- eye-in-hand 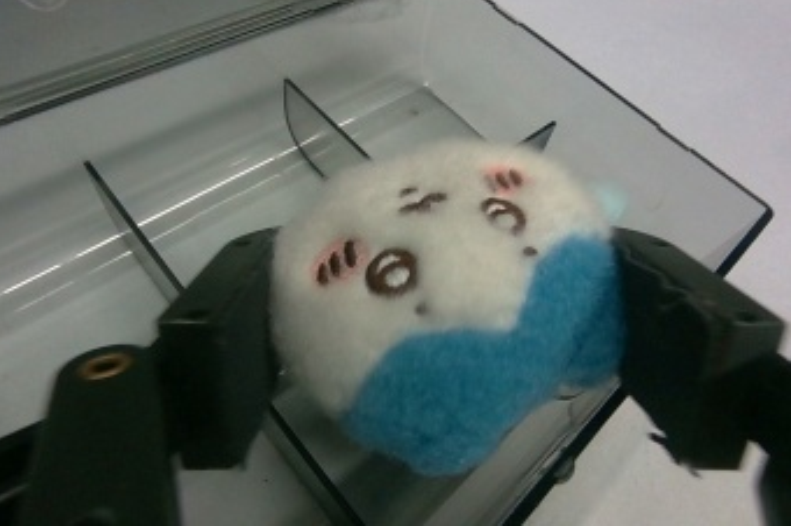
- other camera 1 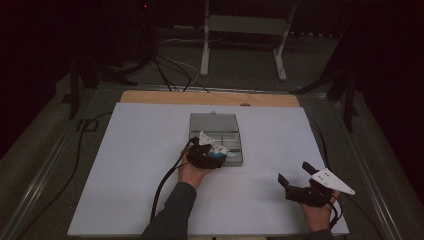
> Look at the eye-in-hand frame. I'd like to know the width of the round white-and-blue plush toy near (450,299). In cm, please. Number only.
5.5
